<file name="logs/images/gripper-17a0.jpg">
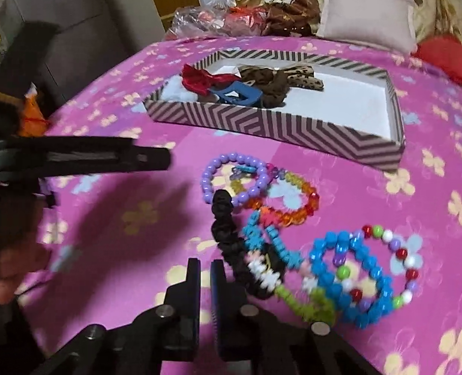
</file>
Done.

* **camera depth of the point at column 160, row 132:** 30.3 cm
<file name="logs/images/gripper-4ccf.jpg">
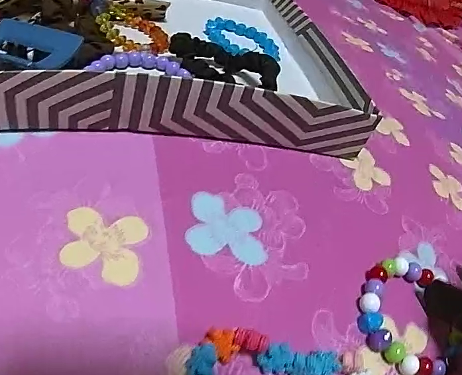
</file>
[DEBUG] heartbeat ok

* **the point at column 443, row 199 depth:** 26.4 cm
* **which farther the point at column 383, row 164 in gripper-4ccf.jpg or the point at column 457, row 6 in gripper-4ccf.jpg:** the point at column 457, row 6 in gripper-4ccf.jpg
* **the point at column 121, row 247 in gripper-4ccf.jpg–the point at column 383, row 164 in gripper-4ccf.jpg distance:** 18.5 cm
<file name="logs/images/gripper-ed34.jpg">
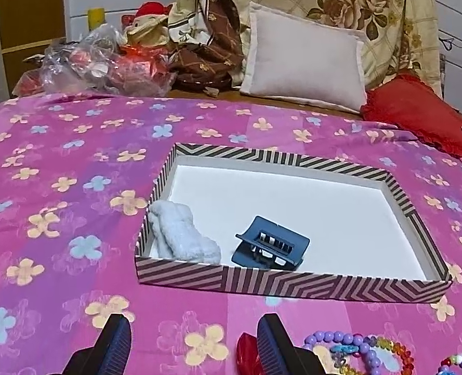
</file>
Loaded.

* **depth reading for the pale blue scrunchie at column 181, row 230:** 28.7 cm
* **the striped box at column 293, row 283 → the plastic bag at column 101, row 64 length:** 89.2 cm
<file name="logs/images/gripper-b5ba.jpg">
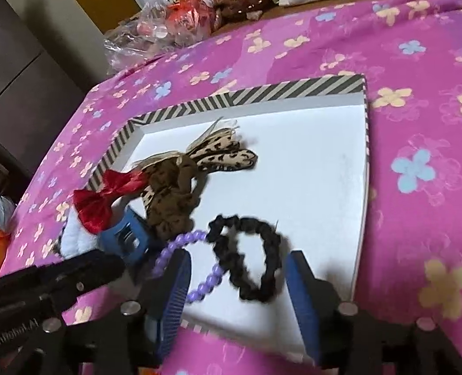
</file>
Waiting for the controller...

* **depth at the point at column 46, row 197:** 51.7 cm
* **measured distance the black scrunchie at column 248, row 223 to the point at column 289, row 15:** 48.3 cm
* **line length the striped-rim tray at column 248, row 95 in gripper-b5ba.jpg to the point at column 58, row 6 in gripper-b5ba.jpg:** 169.6 cm
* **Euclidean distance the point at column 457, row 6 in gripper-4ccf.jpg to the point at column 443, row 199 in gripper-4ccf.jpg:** 75.8 cm
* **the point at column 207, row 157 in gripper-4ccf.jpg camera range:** 21.1 cm
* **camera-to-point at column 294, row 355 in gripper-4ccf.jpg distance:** 14.2 cm
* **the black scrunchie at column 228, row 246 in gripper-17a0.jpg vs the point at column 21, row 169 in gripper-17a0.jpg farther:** the black scrunchie at column 228, row 246 in gripper-17a0.jpg
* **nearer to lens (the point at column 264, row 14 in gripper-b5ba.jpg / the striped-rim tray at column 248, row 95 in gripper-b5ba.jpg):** the striped-rim tray at column 248, row 95 in gripper-b5ba.jpg
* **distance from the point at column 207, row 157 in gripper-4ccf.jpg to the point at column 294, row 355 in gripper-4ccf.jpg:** 11.0 cm
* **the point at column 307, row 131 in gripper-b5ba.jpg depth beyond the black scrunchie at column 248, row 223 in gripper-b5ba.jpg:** 4.6 cm
